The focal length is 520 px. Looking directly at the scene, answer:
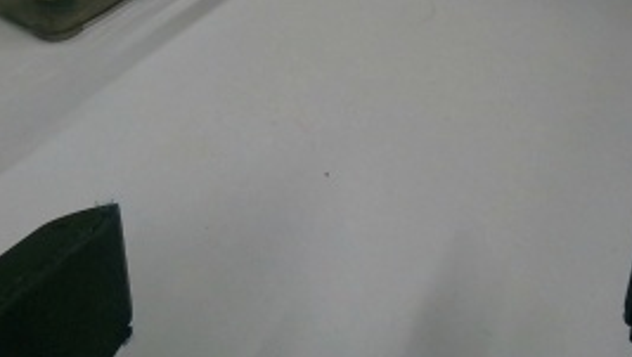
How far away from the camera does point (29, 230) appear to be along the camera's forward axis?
0.506 feet

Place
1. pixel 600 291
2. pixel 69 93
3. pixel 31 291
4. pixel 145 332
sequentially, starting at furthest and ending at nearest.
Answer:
pixel 69 93, pixel 600 291, pixel 145 332, pixel 31 291

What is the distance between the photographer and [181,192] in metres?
0.170

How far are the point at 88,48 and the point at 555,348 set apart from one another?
0.664 feet

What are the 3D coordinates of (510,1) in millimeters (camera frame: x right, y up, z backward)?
(105, 96, -275)

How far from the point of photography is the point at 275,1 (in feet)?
0.817

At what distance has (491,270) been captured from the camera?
0.163m

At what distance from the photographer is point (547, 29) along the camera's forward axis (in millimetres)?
261

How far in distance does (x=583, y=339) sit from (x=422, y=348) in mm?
51

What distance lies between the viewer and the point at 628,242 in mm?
176

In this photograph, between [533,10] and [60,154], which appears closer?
[60,154]

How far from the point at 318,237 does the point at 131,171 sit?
0.218 feet

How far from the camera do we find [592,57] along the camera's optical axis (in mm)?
248

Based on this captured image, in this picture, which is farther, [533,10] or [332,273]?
[533,10]

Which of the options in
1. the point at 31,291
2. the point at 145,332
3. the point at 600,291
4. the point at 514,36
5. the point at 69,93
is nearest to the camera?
the point at 31,291

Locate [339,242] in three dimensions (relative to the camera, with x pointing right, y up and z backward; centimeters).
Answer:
(0.8, -2.0, -16.4)

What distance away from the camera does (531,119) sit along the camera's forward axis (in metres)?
0.213

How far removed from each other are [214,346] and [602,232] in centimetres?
13.7

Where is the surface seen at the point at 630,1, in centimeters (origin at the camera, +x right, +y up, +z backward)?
(18.1, 10.2, -29.0)

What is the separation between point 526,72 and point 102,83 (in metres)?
0.182

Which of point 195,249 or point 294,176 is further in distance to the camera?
point 294,176

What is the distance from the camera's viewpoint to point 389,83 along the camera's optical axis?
0.218m

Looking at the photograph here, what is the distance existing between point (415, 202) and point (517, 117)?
0.230ft
